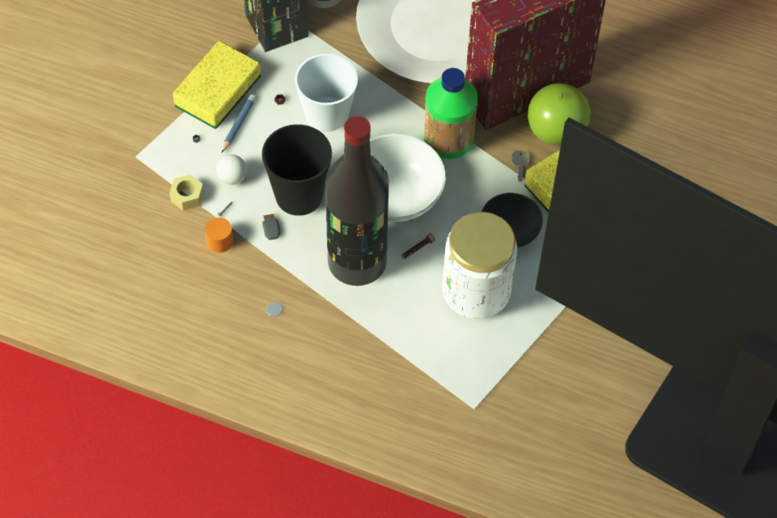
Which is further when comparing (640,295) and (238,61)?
(238,61)

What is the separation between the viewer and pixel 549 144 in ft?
7.82

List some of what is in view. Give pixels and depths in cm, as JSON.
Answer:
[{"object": "bowl", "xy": [517, 215], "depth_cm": 232.0}, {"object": "cylinder", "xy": [218, 235], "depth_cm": 226.7}]

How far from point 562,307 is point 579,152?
43.4 centimetres

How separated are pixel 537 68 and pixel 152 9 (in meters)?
0.56

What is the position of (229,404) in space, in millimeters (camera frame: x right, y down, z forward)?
(-195, 178, 2184)

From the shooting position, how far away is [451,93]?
7.453ft

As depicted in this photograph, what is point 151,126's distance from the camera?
7.837 feet

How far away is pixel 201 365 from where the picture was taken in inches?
87.00

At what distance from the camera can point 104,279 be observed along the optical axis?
226.9 cm

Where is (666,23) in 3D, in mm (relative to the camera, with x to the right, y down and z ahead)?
(388, -328, 2490)

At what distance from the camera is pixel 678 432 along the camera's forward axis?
216.3cm

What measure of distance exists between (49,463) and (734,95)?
121.9 centimetres

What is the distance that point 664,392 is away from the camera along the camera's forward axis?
2190 millimetres

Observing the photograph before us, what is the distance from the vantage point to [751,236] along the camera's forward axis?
5.896 feet

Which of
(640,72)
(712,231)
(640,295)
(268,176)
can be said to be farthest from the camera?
(640,72)

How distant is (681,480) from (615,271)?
29.9 cm

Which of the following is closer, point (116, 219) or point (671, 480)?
point (671, 480)
